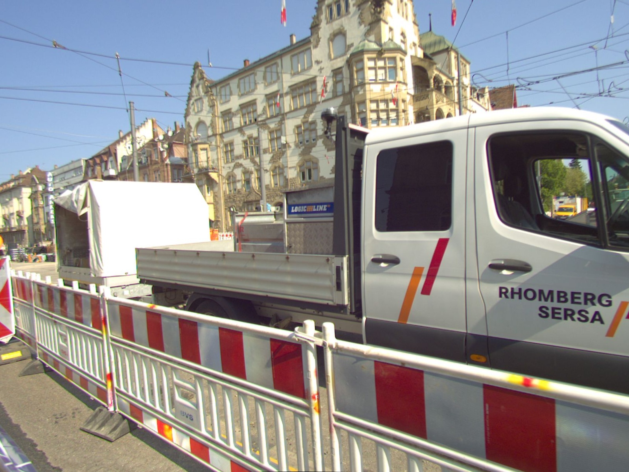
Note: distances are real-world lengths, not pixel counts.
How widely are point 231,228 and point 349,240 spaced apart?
205 centimetres

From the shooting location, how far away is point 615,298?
222cm

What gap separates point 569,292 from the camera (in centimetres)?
238

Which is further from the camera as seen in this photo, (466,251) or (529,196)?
(466,251)

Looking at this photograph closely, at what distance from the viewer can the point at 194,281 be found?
177 inches

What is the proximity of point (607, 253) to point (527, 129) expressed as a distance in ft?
2.71

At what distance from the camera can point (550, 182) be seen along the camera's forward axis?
7.78 feet

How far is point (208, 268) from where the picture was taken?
429cm

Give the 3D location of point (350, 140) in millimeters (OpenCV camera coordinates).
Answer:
(290, -752, 3194)

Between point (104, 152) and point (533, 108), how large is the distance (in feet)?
258

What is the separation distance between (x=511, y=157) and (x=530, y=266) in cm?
67

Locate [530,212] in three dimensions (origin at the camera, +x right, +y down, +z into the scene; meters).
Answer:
(1.33, -0.14, 2.46)

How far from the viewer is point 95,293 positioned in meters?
7.04

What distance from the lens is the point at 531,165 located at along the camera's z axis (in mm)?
2391

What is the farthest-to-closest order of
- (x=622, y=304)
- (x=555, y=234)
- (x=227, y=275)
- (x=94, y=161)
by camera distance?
1. (x=94, y=161)
2. (x=227, y=275)
3. (x=555, y=234)
4. (x=622, y=304)

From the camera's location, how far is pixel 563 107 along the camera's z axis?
2426 millimetres

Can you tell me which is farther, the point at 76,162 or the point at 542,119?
the point at 76,162

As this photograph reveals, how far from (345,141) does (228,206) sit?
2143 mm

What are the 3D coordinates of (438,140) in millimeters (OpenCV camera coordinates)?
(885, -660, 2822)

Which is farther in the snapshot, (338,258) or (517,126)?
(338,258)

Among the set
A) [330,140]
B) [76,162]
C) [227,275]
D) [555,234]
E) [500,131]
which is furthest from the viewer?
[76,162]

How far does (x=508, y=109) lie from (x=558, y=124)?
13.8 inches

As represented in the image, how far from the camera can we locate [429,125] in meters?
2.92
